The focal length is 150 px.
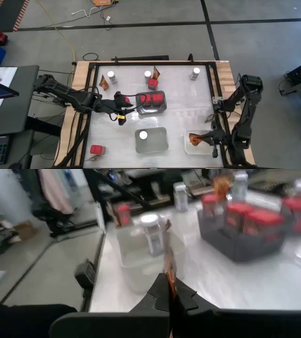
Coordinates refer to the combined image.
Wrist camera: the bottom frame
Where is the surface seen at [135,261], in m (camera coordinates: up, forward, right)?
(-0.019, 0.431, -0.046)

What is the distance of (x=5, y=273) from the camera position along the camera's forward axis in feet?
6.702

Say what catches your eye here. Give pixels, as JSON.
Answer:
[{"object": "clear tray", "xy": [129, 263]}, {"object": "thin orange-brown packet", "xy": [168, 258]}]

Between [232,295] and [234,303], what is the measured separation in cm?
1.8

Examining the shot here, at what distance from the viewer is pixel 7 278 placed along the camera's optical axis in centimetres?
194.1

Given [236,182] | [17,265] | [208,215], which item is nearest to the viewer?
[208,215]

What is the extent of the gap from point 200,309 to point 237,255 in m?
0.342

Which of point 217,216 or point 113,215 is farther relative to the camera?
point 113,215

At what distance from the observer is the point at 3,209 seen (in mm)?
2674

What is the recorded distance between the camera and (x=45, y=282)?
1466 mm

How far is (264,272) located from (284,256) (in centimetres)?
7.5

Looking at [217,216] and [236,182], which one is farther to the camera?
[236,182]

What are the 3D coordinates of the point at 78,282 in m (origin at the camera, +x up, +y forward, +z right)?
(-0.067, 0.376, -0.180)

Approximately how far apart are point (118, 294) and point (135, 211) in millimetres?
529

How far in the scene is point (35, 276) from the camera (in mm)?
1600

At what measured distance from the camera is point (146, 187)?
3.418 ft

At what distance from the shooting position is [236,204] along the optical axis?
41.1 centimetres

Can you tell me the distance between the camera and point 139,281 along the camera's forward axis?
0.319 m
